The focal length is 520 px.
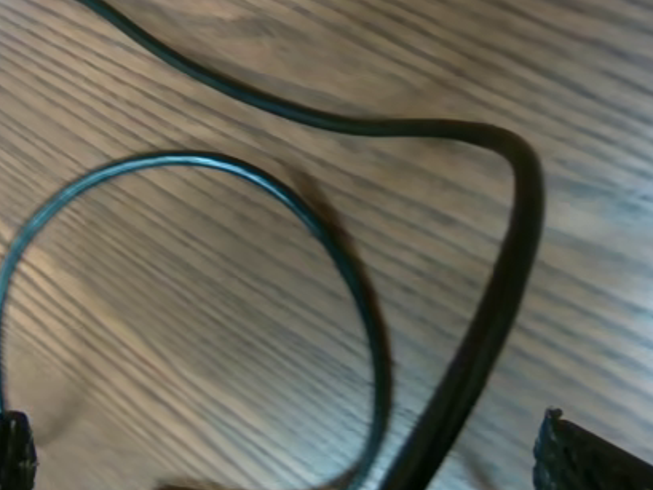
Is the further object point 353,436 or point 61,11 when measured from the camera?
point 61,11

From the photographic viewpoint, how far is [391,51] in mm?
152

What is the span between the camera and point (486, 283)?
0.150 metres

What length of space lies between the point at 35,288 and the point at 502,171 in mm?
191

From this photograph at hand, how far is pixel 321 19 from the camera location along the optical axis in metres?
0.158

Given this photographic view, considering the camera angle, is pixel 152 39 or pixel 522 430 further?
pixel 152 39

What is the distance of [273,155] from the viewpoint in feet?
0.554

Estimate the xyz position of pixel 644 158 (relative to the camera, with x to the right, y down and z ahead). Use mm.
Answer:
(78, -21, 134)

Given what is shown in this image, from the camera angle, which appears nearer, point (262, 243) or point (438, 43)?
point (438, 43)

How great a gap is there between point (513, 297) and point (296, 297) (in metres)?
0.067

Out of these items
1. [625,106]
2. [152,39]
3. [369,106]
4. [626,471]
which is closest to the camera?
[626,471]

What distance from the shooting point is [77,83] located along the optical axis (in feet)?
0.636

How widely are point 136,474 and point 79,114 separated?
5.81 inches

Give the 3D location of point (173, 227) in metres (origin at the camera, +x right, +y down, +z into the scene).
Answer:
(-0.056, -0.006, 0.186)

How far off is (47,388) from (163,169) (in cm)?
11.8

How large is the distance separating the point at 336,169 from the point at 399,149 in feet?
0.067

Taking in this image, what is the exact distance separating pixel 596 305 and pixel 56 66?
204 mm

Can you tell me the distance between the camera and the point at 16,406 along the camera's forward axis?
230mm

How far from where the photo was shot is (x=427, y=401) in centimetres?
16.0

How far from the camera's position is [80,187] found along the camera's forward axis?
7.84 inches

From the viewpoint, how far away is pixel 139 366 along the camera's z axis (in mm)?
199

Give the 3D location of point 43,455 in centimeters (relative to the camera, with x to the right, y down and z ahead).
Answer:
(-13.0, 9.7, 22.7)

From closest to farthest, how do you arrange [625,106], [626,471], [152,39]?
[626,471], [625,106], [152,39]
